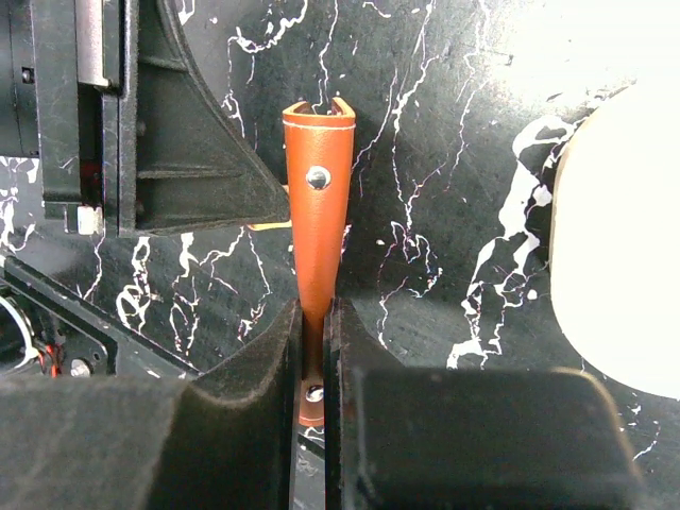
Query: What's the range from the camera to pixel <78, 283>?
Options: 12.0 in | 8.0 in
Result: 12.0 in
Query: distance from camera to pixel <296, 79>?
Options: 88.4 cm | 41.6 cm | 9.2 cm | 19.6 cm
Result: 19.6 cm
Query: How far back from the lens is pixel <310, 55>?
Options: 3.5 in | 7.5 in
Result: 7.5 in
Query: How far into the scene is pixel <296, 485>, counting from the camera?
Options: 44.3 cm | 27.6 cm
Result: 27.6 cm
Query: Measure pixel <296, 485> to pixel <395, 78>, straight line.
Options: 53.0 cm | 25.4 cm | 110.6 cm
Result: 25.4 cm
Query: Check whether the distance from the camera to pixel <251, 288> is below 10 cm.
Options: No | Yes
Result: No
